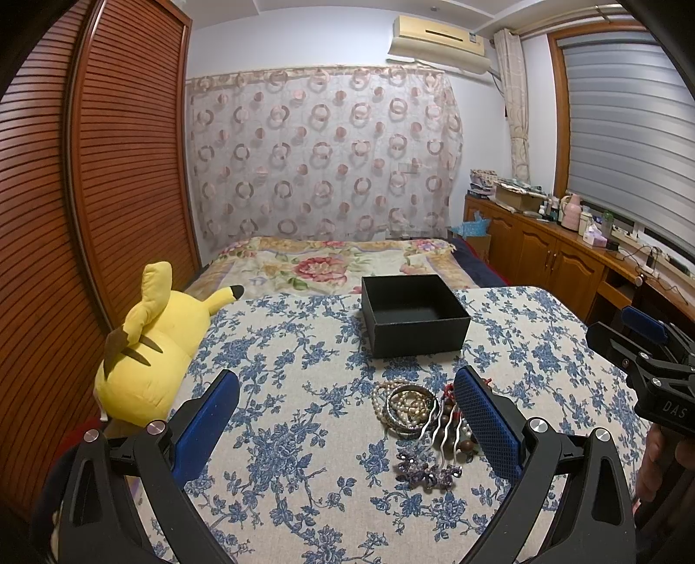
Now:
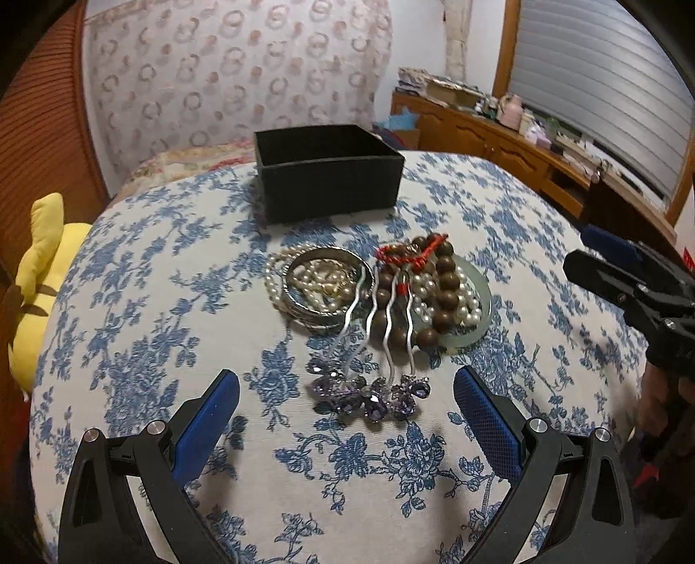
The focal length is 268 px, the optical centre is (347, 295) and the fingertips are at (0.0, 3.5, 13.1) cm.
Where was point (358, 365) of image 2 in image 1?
[424, 457]
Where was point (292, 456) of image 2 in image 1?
[380, 501]
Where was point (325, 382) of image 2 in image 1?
[406, 464]
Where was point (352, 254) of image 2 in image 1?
[428, 390]
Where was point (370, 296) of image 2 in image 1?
[437, 419]
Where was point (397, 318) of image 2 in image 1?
[450, 433]
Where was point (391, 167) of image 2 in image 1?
[461, 324]
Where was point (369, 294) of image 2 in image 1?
[436, 418]
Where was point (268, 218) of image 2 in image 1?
[373, 354]
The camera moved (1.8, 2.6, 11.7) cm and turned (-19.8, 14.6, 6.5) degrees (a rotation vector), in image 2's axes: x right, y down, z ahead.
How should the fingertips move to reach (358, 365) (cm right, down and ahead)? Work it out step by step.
In image 1: (424, 457)
Lens distortion: too large to triangulate
Depth by eye ≈ 14.7 cm
Right of the camera = (x - centre x) × depth / focal length = (358 - 347) × 14.7 / 268 = 0.6 cm
Down from the camera = (y - centre y) × depth / focal length = (365 - 295) × 14.7 / 268 = 3.8 cm
Offset = (right, down, depth) - fingertips = (0.6, 3.8, 14.7) - (0.0, 3.5, 13.1) = (0.6, 0.3, 1.6) cm
Would closing now pinch that exact spot? maybe
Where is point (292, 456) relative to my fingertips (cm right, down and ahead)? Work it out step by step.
In image 1: (380, 501)
Lens distortion: too large to triangulate
Depth by eye ≈ 11.1 cm
Right of the camera ≈ -2.6 cm
Down from the camera ≈ 7.8 cm
Offset = (right, down, depth) - fingertips = (-2.6, 7.8, 11.1) - (0.0, 3.5, 13.1) = (-2.6, 4.3, -2.0) cm
Would closing now pinch that exact spot? no
